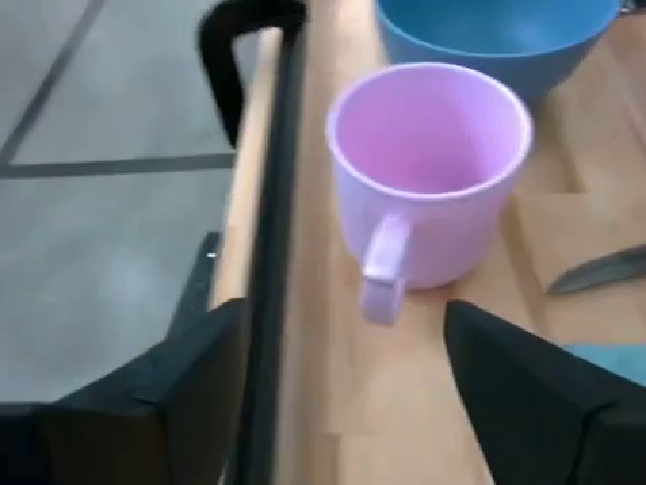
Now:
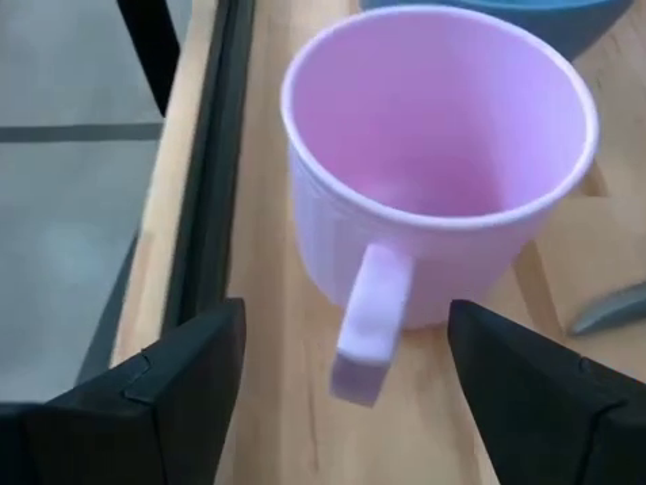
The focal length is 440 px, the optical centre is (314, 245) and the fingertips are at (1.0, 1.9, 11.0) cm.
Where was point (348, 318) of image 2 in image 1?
[370, 255]
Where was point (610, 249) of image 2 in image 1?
[584, 232]
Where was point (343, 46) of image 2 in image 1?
[369, 93]
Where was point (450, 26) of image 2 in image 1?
[439, 76]
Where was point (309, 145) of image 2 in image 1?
[348, 156]
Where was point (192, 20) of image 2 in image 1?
[259, 73]
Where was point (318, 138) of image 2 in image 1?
[356, 151]
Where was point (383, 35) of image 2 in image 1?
[396, 84]
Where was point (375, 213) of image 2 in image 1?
[387, 194]
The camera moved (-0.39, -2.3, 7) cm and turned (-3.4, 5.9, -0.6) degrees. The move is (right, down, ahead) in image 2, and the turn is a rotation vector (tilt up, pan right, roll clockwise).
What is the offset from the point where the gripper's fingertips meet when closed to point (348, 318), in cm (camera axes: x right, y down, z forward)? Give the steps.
In image 1: (370, 255)
Lens distortion: small
Without the rotation = (370, 255) rotated by (3.4, -5.9, 0.6) degrees = (324, 229)
Disparity in y = 229 - 318 = -89 px
Pixels from centre = 229 - 245 = -16 px
Depth = (focal length · move down - pixels from centre · move ahead) / disparity = (440 · (-2.3) - (-16) · 7) / (-89) = (-1012 - (-112)) / (-89) = -900 / (-89) = 10.1 cm
Right of the camera = (x - centre x) · depth / focal length = (348 - 314) · 10.1 / 440 = 0.8 cm
Down from the camera = (y - centre y) · depth / focal length = (318 - 245) · 10.1 / 440 = 1.7 cm
Offset = (right, down, depth) - fingertips = (0.8, 1.7, 10.1) - (1.0, 1.9, 11.0) = (-0.2, -0.2, -0.9) cm
Between the fingers? yes
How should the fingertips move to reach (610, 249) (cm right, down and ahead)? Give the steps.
In image 1: (584, 232)
Lens distortion: small
Without the rotation = (584, 232) rotated by (3.4, -5.9, 0.6) degrees = (526, 210)
Disparity in x = 526 - 610 = -84 px
Pixels from centre = 526 - 314 = 212 px
Depth = (focal length · move right - pixels from centre · move ahead) / disparity = (440 · (-0.39) - 212 · 7) / (-84) = (-171.6 - 1484) / (-84) = -1655.6 / (-84) = 19.7 cm
Right of the camera = (x - centre x) · depth / focal length = (610 - 314) · 19.7 / 440 = 13.3 cm
Down from the camera = (y - centre y) · depth / focal length = (249 - 245) · 19.7 / 440 = 0.2 cm
Offset = (right, down, depth) - fingertips = (13.3, 0.2, 19.7) - (1.0, 1.9, 11.0) = (12.3, -1.7, 8.7) cm
Between the fingers? no
